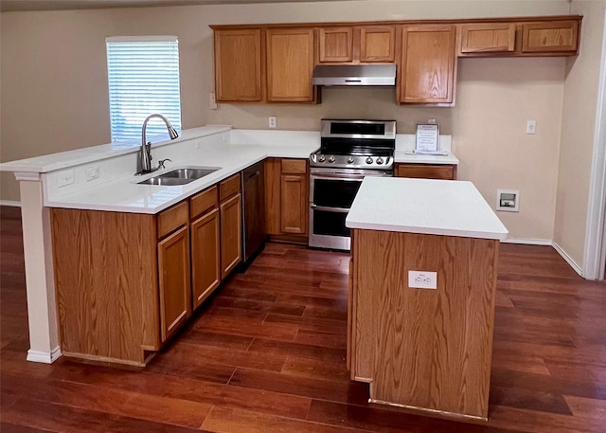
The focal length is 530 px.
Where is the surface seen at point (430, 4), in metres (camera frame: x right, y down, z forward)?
(1.14, -1.90, 4.70)

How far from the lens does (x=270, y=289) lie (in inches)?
149

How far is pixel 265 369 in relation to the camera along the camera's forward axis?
2.69m

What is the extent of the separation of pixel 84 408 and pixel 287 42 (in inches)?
140

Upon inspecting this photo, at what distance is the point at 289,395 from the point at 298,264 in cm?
192

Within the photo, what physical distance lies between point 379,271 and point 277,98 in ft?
9.92

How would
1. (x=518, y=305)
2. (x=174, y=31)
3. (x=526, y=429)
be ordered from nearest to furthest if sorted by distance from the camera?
(x=526, y=429)
(x=518, y=305)
(x=174, y=31)

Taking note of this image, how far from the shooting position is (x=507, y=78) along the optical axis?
470cm

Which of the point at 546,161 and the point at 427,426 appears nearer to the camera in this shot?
the point at 427,426

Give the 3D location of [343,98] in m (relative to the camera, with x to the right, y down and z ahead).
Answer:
(0.39, -1.13, 5.04)

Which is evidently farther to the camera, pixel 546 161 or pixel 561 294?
pixel 546 161

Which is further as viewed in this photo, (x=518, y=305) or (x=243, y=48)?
(x=243, y=48)

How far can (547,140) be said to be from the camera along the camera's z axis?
15.6 ft

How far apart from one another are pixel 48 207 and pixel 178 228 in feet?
2.13

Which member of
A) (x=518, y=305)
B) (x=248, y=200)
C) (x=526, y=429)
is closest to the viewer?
(x=526, y=429)

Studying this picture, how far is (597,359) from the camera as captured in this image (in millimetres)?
2787

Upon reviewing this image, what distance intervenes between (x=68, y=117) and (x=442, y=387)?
502cm

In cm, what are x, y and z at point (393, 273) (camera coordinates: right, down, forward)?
(39, 24, 226)

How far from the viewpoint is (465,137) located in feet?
16.0

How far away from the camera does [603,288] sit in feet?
12.4

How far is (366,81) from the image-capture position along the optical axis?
4.52 metres

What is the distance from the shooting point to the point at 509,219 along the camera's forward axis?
16.3 ft

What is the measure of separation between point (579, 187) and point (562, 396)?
2.30 metres
